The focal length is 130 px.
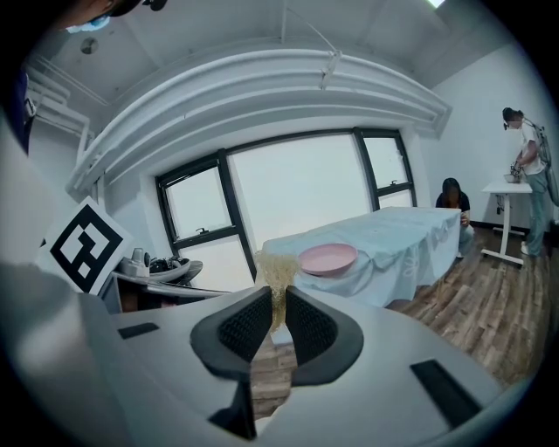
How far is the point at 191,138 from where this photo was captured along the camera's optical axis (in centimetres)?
99.8

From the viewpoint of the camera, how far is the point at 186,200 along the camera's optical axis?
1.378 m

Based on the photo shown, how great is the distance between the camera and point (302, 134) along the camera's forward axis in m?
1.339

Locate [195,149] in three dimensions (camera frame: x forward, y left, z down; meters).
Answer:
(1.080, 0.831, -0.721)

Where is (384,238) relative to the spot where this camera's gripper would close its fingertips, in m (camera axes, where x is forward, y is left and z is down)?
(0.421, -0.510, 0.026)

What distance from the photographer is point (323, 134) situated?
136.8 centimetres

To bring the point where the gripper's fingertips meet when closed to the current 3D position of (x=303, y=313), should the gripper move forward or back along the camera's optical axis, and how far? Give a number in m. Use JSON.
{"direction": "back", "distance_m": 0.026}

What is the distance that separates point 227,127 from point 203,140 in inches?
10.01

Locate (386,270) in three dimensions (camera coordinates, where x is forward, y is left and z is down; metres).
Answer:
(0.424, -0.430, 0.192)

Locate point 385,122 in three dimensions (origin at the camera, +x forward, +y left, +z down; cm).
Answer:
(116.9, -137.1, -128.5)

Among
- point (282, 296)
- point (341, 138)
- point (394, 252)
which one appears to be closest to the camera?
point (282, 296)

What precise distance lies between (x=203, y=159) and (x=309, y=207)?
4.389 feet

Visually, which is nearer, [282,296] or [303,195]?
[282,296]

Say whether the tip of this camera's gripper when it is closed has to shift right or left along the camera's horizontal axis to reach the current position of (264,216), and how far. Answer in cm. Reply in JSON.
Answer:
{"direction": "left", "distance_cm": 16.1}

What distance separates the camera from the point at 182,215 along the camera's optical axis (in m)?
1.398

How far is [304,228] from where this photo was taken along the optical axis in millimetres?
1514

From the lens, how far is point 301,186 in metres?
1.460

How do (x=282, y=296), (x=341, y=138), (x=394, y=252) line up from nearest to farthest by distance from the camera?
(x=282, y=296), (x=394, y=252), (x=341, y=138)

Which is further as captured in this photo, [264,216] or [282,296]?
[264,216]

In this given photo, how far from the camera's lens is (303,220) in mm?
1503

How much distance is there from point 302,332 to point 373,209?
6.006 feet

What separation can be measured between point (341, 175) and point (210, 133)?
58.65 inches

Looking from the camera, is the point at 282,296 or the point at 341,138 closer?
the point at 282,296

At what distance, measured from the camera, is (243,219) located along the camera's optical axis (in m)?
1.421

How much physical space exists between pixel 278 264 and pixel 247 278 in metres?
1.556

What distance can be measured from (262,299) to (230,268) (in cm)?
155.9

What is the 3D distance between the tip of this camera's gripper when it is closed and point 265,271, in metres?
0.012
